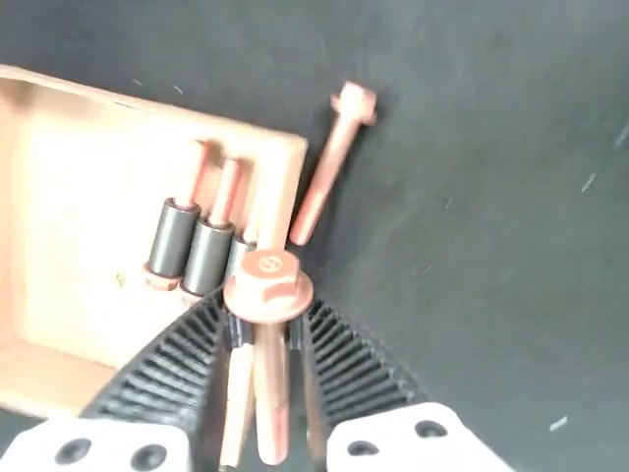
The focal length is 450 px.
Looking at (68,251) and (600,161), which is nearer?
(600,161)

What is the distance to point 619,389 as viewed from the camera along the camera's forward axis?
0.191 meters

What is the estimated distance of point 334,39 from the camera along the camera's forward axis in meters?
0.184

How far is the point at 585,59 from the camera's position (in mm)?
169

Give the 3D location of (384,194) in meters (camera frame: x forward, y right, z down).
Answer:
(0.194, 0.034, -0.015)

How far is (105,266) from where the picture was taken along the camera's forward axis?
22.7 centimetres

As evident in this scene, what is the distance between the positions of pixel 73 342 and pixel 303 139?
0.166 m

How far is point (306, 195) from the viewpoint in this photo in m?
0.195

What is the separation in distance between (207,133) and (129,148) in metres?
0.041

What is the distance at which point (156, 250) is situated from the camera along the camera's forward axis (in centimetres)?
20.6

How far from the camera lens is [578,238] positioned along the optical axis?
18.3 cm

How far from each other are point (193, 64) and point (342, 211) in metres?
0.093

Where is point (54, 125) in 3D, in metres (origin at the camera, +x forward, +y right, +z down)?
(0.216, -0.121, -0.050)

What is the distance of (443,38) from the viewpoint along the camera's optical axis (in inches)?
6.95

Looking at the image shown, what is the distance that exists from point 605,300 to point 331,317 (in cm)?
14.1

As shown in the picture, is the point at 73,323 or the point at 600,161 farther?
the point at 73,323

